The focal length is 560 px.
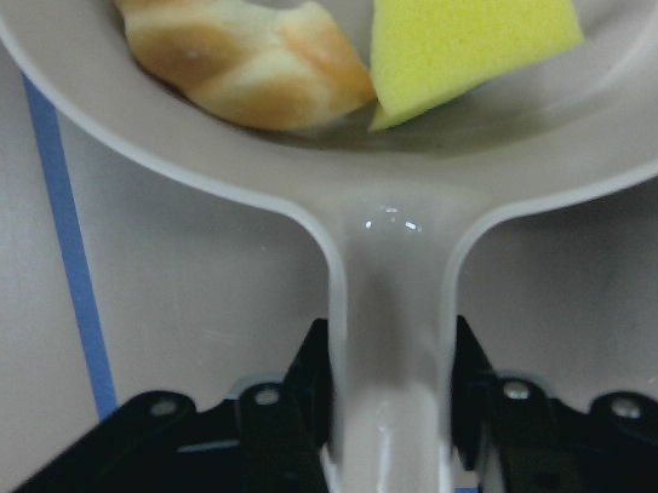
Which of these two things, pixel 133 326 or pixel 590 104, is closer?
pixel 590 104

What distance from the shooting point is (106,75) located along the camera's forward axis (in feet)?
0.473

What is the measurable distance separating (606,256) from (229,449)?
0.562 feet

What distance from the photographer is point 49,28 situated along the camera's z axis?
137 millimetres

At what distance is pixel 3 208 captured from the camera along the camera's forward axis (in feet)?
0.742

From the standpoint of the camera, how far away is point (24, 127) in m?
0.218

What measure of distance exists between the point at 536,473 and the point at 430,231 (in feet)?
0.216

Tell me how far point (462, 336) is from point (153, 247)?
13.7 centimetres

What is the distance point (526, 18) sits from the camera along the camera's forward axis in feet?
0.459

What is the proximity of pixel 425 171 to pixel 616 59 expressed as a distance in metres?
0.072

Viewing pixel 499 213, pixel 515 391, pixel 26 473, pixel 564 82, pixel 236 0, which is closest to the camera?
pixel 515 391

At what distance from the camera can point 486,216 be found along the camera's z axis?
0.422 ft

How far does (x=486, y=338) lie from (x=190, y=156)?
0.470 ft

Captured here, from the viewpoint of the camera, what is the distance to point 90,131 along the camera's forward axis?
0.126 metres

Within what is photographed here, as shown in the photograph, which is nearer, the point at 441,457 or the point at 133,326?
the point at 441,457

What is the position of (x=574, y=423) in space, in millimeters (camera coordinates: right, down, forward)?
(46, 33, 104)

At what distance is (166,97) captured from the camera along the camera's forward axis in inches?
6.16

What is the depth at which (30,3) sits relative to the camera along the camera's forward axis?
0.136 meters

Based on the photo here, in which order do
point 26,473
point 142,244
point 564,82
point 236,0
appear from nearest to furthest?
point 236,0 → point 564,82 → point 142,244 → point 26,473

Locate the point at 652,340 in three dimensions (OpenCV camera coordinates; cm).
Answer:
(12.8, 3.7, 22.0)

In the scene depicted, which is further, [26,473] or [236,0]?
[26,473]

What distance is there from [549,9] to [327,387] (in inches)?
4.25

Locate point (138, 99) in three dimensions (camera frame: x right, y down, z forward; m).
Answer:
(-0.049, -0.038, 0.146)
